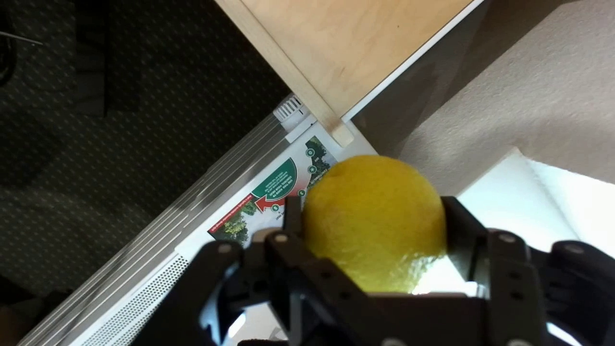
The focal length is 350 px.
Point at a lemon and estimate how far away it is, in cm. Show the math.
Location: (374, 216)
Edges: (324, 175), (426, 268)
Size in pixels = √((426 − 324)² + (268 − 175)²) = 138 px
Real size ≈ 5.8 cm
Depth = focal length × real size ÷ size in pixels = 350 × 5.8 ÷ 138 = 14.7 cm
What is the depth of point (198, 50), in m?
0.966
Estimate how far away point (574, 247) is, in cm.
11.4
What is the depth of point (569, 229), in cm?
38.0
